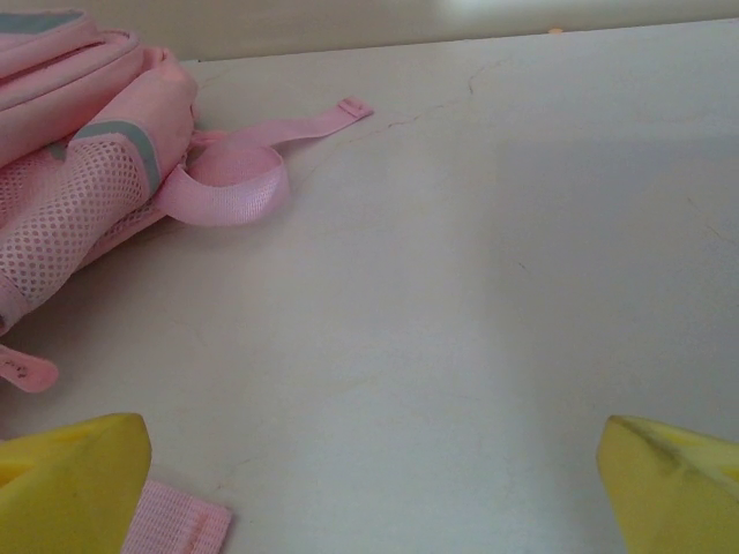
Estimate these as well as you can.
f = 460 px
How far apart sideways are the gripper tips and the teal trim strip @ [132, 132], and in what direction (centimeters)? Answer: 11.4 cm left.
What is the vertical displacement of the teal trim strip @ [132, 132] from the gripper axis in the gripper's frame (centimeters)? Answer: 3.8 cm up.
How far above or below the gripper's pointing line is the bag @ [98, 135] in the wrist camera image (centimeters)? Answer: 3.7 cm up.
left or right to line up w/ the bag @ [98, 135]? Answer: Left.
